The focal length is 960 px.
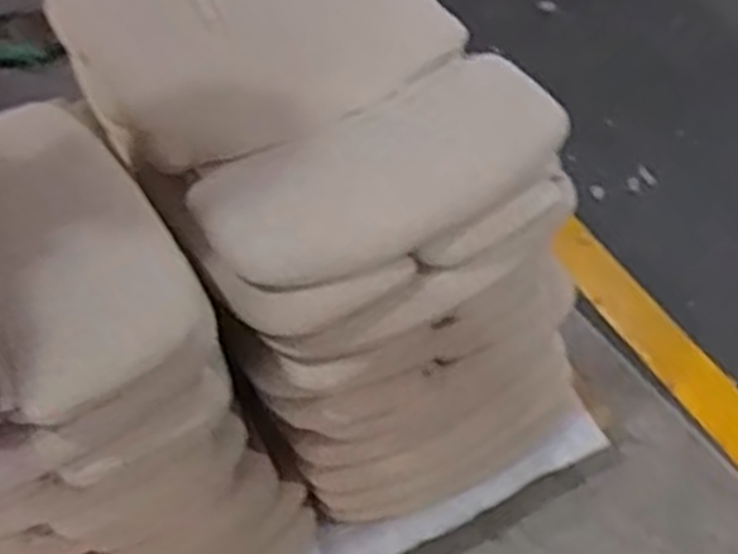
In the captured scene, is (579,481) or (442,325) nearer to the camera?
(442,325)

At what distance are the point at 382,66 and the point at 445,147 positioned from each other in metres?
0.168

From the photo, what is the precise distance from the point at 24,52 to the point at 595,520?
1699 millimetres

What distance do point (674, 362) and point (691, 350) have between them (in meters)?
0.054

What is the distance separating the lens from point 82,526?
3.691 ft

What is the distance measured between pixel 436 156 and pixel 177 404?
0.415 meters

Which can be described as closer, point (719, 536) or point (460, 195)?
point (460, 195)

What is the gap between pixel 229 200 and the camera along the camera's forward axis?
1130 millimetres

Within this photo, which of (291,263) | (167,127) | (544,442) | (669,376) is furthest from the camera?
(669,376)

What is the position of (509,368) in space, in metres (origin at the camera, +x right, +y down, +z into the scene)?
(0.205, 0.133, 1.397)

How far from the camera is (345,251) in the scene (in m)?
1.085

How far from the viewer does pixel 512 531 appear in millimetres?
1623

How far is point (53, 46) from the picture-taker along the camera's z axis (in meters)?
2.319

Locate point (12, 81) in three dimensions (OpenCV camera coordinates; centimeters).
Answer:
(-84.5, -46.2, 230.4)

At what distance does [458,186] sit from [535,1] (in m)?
1.457

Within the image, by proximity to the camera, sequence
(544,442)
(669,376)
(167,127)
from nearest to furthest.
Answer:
(167,127) → (544,442) → (669,376)

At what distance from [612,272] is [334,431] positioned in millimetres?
854

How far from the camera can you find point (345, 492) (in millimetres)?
1405

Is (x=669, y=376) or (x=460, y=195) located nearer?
(x=460, y=195)

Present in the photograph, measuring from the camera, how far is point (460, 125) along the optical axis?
3.824 ft

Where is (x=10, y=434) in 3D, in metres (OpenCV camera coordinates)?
(-0.344, 0.151, 0.935)

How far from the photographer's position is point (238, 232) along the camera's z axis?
43.90 inches

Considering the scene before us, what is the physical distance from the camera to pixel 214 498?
1265 millimetres
